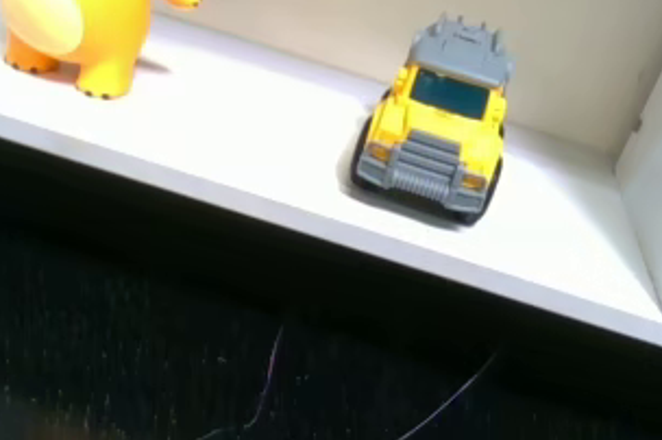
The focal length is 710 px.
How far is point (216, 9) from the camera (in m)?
0.45
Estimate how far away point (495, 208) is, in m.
0.34
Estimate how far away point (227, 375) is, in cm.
34.2
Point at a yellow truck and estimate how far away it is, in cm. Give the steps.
Pixel: (430, 151)
Opposite edges: (386, 94), (503, 134)
Apparent span = sqrt((503 - 386)^2 + (134 - 94)^2) = 124 px
Actual span: about 5.3 cm
Distance from the camera = focal length * actual span / apparent span = 710 * 5.3 / 124 = 30.3 cm
